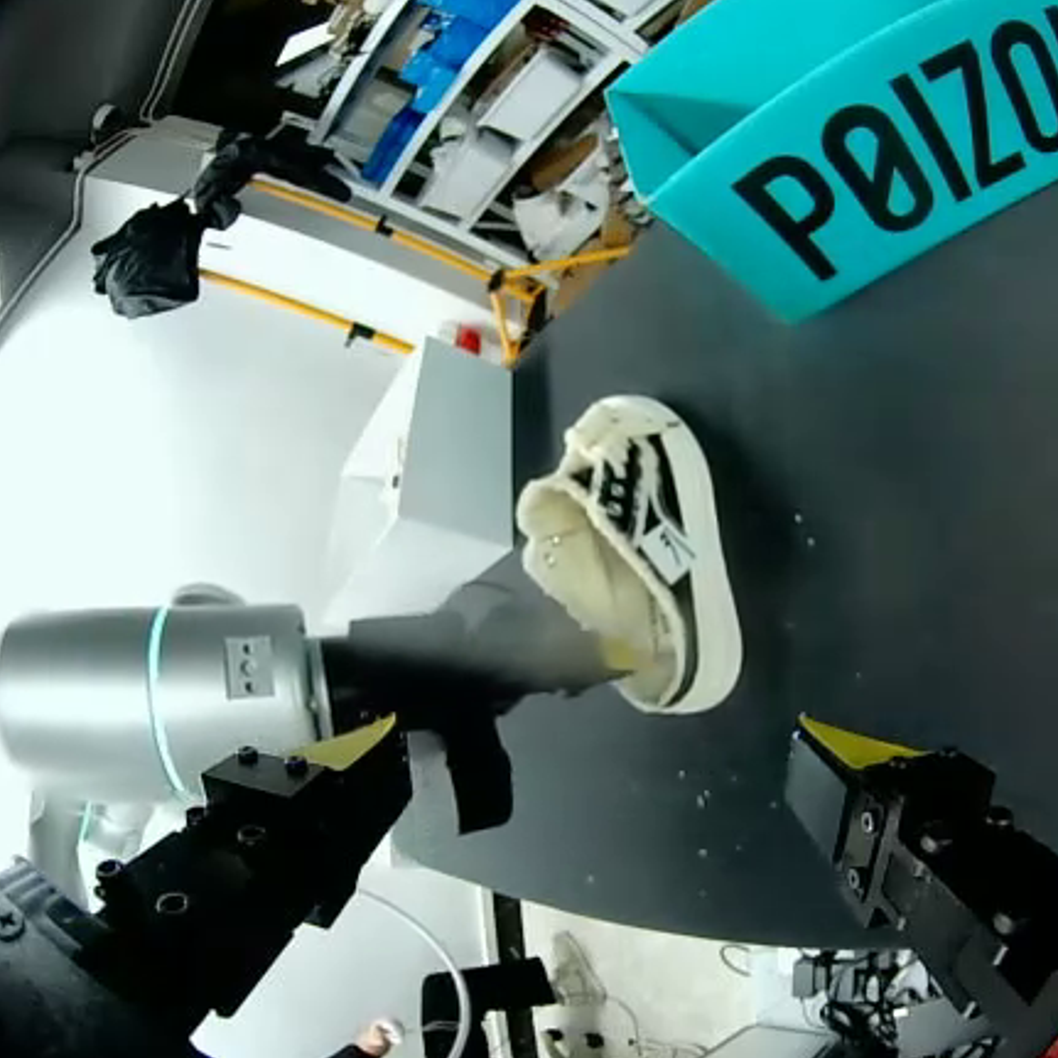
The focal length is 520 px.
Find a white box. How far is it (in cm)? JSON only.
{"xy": [477, 163], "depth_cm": 163.5}
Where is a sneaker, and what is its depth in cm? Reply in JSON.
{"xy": [617, 524], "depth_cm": 30.6}
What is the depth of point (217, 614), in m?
0.19
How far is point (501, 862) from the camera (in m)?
0.46
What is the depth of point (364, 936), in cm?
117.0
